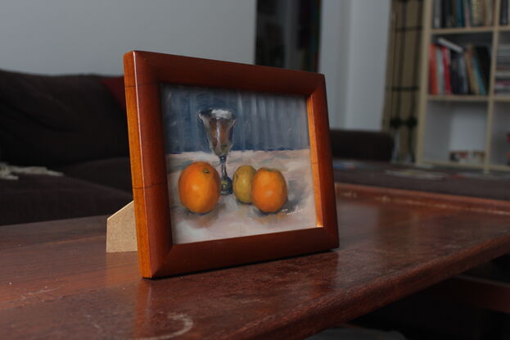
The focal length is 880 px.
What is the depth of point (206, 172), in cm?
87.7
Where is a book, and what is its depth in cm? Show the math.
Position in the image: (432, 70)
Edges: (431, 43), (433, 93)
Span in pixels = √((433 - 431)² + (93 - 43)²) = 50 px
Real span ≈ 20.3 cm
Depth = focal length × real span / span in pixels = 880 × 20.3 / 50 = 357.3 cm
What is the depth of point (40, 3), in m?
2.472
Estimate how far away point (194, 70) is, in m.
0.876
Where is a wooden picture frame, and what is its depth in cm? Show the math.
Position in the image: (156, 175)
Edges: (153, 52), (269, 259)
Span in pixels = √((269 - 153)² + (259 - 52)²) = 237 px
Real span ≈ 23.1 cm
Depth = focal length × real span / span in pixels = 880 × 23.1 / 237 = 85.8 cm
